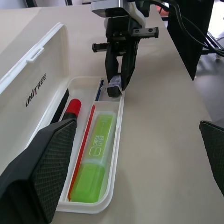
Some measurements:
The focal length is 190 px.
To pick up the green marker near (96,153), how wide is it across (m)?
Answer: 0.025 m
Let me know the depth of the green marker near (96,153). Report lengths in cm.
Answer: 19.6 cm
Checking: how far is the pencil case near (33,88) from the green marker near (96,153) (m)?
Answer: 0.096 m
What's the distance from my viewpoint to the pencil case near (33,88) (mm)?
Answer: 194 mm
